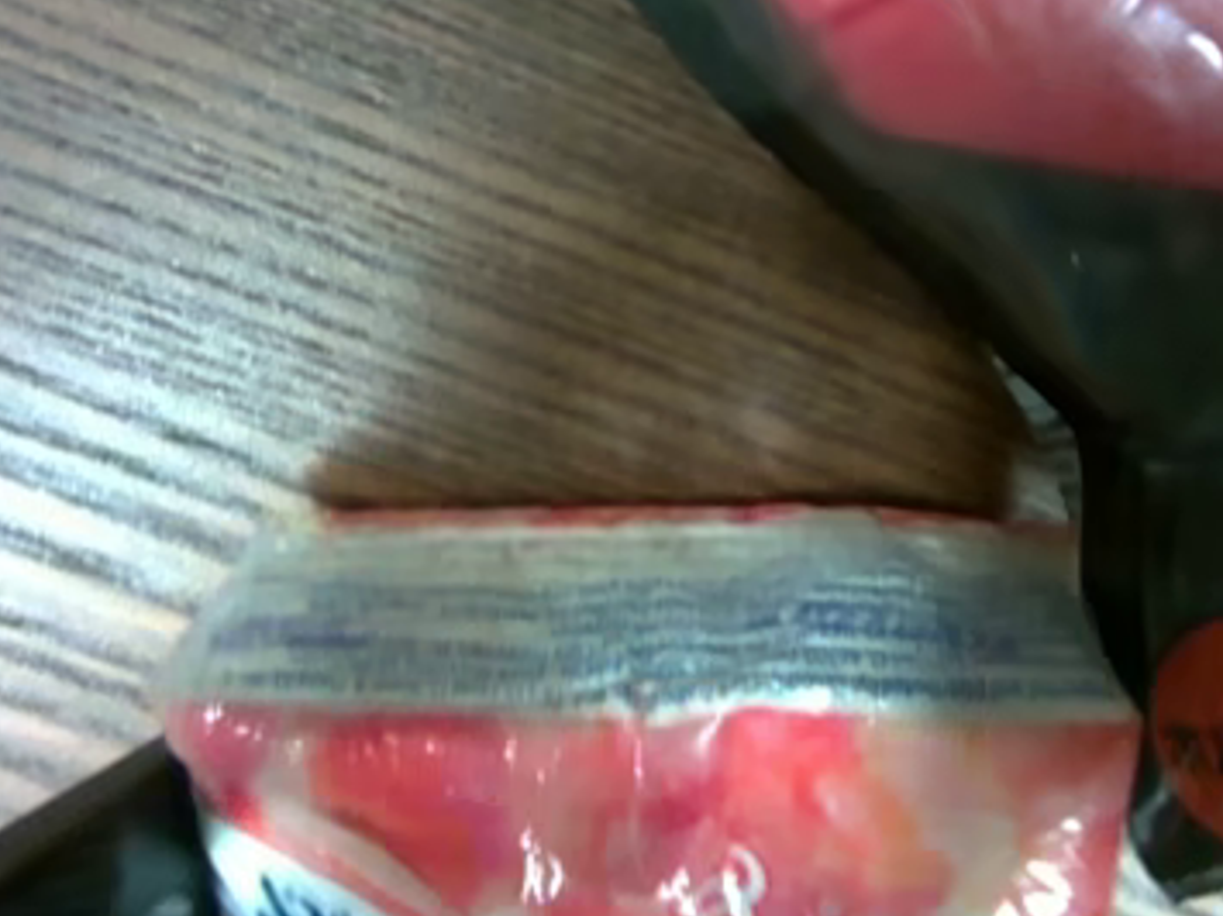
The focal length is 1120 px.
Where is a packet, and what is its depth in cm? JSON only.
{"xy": [614, 748], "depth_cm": 7.2}
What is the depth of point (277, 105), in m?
0.091
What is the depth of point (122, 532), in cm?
10.5
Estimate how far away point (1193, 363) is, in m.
0.079
